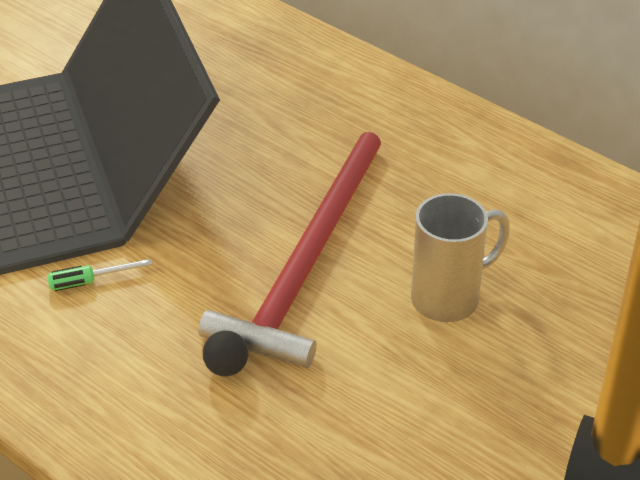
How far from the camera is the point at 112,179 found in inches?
56.92

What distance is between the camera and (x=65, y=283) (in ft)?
4.437

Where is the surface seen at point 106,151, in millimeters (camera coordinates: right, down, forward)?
(-229, -95, 1471)

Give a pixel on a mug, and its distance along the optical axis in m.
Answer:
(450, 261), 1.274 m

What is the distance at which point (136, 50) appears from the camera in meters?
1.470

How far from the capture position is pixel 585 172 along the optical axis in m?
1.493

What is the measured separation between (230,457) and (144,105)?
409 millimetres

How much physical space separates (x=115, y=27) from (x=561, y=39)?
23.66 inches

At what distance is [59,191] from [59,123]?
0.117m

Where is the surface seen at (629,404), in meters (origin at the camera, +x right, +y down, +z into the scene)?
(0.204, 0.108, 0.904)

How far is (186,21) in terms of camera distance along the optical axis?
170.5 cm

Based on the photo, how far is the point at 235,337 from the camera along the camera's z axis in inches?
49.67

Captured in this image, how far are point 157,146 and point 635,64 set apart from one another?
2.190 feet

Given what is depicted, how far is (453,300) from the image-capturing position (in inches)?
51.58

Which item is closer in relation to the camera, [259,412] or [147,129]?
[259,412]

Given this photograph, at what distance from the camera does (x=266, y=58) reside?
1.648 metres

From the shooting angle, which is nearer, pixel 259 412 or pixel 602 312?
pixel 259 412

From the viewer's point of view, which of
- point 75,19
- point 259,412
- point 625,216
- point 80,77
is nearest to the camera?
point 259,412

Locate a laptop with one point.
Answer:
(98, 135)
